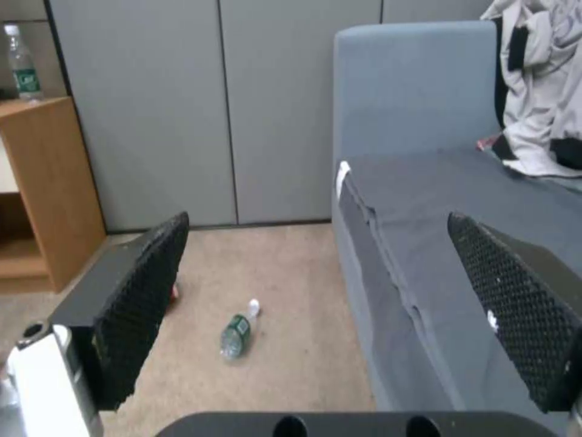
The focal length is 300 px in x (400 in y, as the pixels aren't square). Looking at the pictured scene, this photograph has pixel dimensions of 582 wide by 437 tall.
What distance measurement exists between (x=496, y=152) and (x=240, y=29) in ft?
2.926

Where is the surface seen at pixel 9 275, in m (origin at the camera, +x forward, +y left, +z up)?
(1.032, 0.999, -0.152)

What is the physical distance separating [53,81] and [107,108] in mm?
200

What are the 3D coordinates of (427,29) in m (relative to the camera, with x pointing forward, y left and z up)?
(0.927, -0.432, 0.449)

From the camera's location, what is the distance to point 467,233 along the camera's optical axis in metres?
0.106

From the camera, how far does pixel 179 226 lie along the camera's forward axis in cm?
11.0

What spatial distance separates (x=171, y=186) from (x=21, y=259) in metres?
0.552

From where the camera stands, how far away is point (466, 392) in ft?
0.960

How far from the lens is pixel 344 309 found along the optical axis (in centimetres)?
91.2

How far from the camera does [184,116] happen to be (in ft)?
3.804

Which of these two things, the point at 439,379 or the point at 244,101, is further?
the point at 244,101

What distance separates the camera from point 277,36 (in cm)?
106.7

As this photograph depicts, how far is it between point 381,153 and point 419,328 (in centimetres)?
68.8

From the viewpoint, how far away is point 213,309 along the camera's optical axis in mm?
916

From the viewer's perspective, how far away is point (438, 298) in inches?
15.66

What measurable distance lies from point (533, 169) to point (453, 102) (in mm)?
298

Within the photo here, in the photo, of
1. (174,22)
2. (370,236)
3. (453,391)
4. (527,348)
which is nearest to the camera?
(527,348)

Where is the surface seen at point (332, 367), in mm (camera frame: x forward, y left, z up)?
(755, -105, -288)

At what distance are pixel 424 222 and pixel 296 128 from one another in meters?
0.714

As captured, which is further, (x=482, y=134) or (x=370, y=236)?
(x=482, y=134)

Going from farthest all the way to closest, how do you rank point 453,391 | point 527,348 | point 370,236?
point 370,236 → point 453,391 → point 527,348

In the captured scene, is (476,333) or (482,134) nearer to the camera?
(476,333)

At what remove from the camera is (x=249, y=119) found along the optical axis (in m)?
1.167
